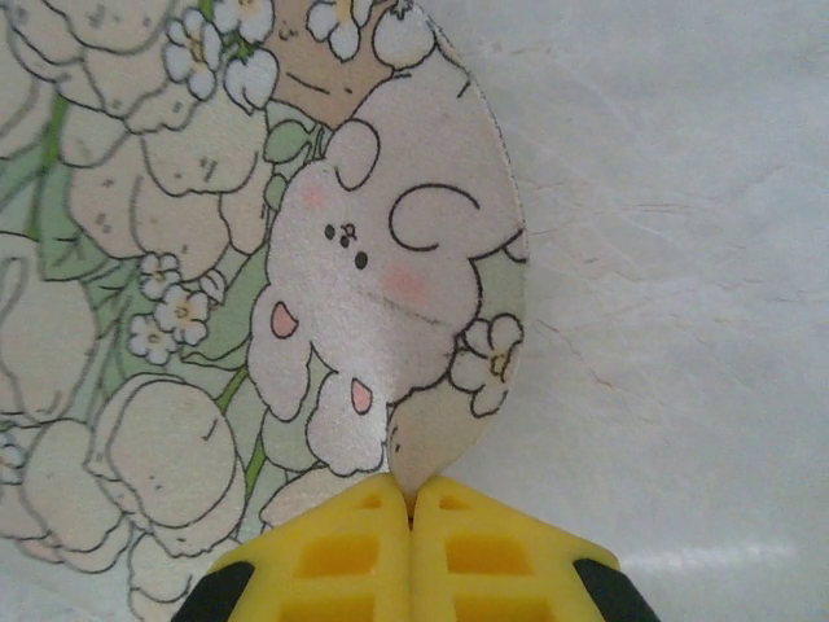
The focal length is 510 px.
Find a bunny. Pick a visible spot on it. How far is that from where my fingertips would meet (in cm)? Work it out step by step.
Where the fingertips would meet: at (411, 505), depth ≈ 9.3 cm
Bunny: at (384, 223), depth ≈ 9.9 cm
Forward = object depth − fingertip depth = 9.9 − 9.3 = 0.6 cm
Right of the fingertips ≈ -0.5 cm
Down from the fingertips ≈ -5.2 cm
Total distance = √(forward² + right² + down²) = √(0.6² + (-0.5)² + (-5.2)²) = 5.3 cm
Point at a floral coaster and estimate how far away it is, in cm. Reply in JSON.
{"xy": [263, 249], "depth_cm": 11.4}
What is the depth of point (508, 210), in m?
0.091
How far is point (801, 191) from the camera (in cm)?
11.0
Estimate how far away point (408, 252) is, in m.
0.096
